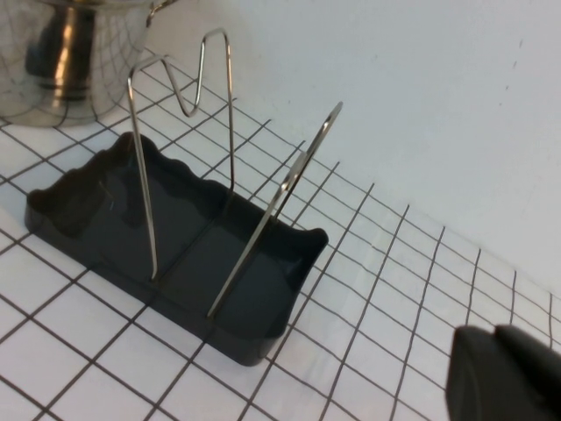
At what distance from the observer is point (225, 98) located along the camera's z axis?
63.6 cm

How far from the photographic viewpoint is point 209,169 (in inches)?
20.57

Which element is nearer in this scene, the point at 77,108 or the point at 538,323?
the point at 77,108

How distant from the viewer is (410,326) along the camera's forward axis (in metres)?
0.483

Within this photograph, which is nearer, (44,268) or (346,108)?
(44,268)

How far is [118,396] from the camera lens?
1.050 feet

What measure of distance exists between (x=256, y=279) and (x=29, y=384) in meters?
0.190

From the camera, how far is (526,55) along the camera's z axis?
1.688 ft

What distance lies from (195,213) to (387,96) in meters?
0.262

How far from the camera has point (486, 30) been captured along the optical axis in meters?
0.514

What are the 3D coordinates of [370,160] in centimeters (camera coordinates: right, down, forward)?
(11.2, -7.6, 62.9)

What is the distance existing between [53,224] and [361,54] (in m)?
0.365

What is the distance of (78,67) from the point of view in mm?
428

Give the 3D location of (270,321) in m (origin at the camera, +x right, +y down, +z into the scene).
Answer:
(-0.004, 0.076, 0.411)

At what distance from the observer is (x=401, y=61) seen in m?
0.556

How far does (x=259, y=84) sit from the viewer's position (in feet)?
2.054

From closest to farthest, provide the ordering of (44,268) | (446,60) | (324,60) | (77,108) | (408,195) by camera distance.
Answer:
(44,268), (77,108), (446,60), (324,60), (408,195)

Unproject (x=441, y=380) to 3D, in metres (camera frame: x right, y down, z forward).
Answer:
(0.140, 0.132, 0.450)

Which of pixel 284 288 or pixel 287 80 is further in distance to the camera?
pixel 287 80

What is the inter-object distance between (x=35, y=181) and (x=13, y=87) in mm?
76

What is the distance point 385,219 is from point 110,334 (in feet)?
1.146

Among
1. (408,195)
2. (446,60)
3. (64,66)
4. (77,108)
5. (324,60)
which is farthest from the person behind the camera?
(408,195)

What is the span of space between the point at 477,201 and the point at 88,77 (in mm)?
435
